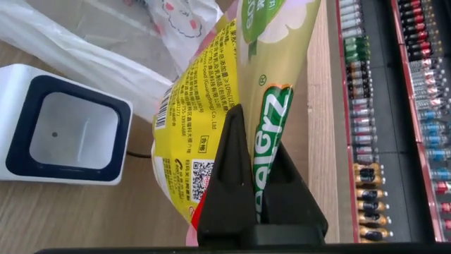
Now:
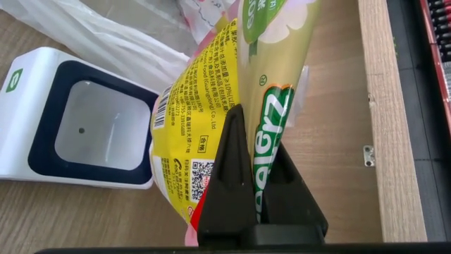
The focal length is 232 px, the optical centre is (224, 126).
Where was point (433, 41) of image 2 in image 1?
[402, 41]
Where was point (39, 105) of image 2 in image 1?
[14, 115]
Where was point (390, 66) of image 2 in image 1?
[324, 79]
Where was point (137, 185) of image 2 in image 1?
[108, 182]
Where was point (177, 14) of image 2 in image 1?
[148, 21]
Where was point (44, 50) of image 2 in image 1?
[17, 66]
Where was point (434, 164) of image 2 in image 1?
[400, 157]
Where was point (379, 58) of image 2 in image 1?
[316, 71]
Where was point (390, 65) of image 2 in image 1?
[324, 78]
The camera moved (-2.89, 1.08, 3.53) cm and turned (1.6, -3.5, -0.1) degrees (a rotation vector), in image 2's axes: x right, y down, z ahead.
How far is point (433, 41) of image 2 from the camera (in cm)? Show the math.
Match in image 1: (402, 41)
Lens distortion: small
Corrected for the turn = (402, 41) rotated by (-1.6, 3.5, 0.1) degrees = (424, 45)
Shift in x = 424 − 433 = -9 px, too small to triangulate
Estimated depth ≈ 145.1 cm
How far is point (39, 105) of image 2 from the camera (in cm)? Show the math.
Match in image 1: (14, 115)
Lens distortion: small
Corrected for the turn = (14, 115) rotated by (-1.6, 3.5, 0.1) degrees = (39, 122)
Shift in y = 122 − 105 = 17 px
Pixels from centre = 122 − 126 = -4 px
Depth = (focal length × move down − pixels from centre × move ahead) / shift = (232 × 1.08 − (-4) × 3.53) / 17 = (250.56 − (-14.12)) / 17 = 264.68 / 17 = 15.6 cm
